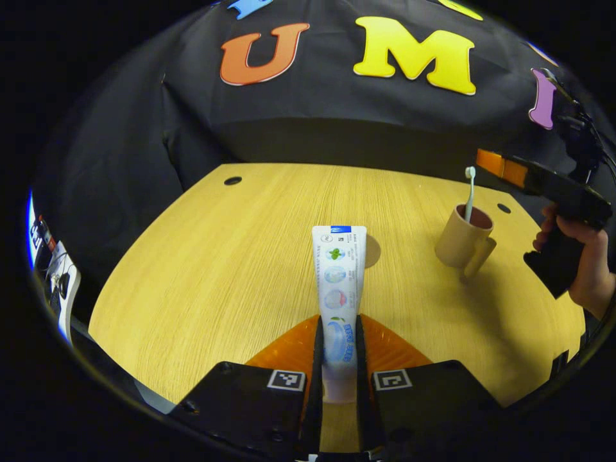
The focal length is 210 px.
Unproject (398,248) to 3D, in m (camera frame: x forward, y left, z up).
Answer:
(0.321, -0.153, -0.034)

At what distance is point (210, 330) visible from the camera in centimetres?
22.5

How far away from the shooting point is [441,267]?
11.00 inches

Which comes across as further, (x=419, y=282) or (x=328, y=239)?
(x=419, y=282)

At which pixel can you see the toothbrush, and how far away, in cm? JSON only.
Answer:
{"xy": [469, 208], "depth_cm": 24.9}

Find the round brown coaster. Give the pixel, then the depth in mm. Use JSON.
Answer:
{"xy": [373, 250], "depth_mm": 322}

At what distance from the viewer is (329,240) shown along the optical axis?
5.16 inches

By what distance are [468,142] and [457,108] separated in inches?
5.22

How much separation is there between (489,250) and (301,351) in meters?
0.29

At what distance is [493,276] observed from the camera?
24.4cm

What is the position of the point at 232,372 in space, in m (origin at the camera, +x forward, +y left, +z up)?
(0.065, 0.037, -0.069)

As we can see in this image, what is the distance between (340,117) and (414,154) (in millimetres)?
255

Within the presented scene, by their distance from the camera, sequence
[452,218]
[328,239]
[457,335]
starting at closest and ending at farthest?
1. [328,239]
2. [457,335]
3. [452,218]

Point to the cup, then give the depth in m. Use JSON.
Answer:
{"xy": [462, 241], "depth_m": 0.247}

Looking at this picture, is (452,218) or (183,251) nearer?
(452,218)

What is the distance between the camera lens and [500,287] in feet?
0.74

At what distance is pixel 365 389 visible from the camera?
0.06 meters

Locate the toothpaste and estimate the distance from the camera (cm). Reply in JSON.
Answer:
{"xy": [337, 282], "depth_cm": 12.8}

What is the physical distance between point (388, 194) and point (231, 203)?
0.38 m

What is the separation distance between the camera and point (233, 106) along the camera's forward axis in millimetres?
502

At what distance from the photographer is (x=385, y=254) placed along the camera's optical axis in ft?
1.03
